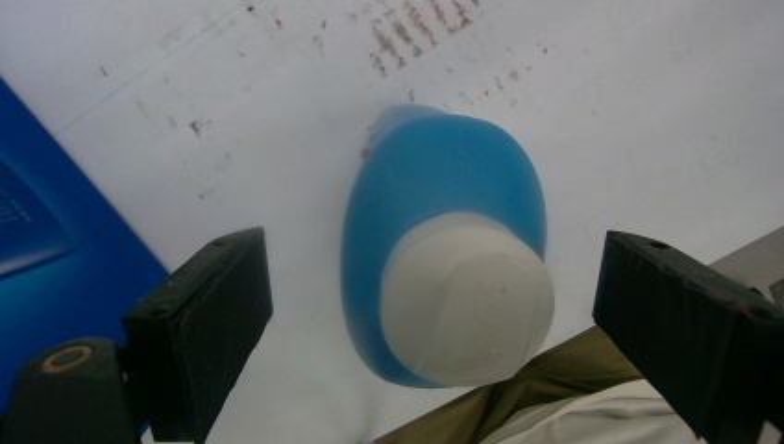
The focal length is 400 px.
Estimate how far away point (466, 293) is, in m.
0.065
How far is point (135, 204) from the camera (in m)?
0.250
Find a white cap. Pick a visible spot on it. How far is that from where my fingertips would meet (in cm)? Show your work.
Where the fingertips would meet: pixel (426, 249), depth ~ 11.4 cm
White cap: pixel (466, 300), depth ~ 6.5 cm
Ahead = object depth - fingertip depth = 6.5 - 11.4 = -4.9 cm
Right of the fingertips ~ 0.3 cm
Down from the fingertips ~ 0.5 cm
Total distance = sqrt(ahead**2 + right**2 + down**2) = sqrt((-4.9)**2 + 0.3**2 + 0.5**2) = 4.9 cm
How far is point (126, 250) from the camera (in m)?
0.238
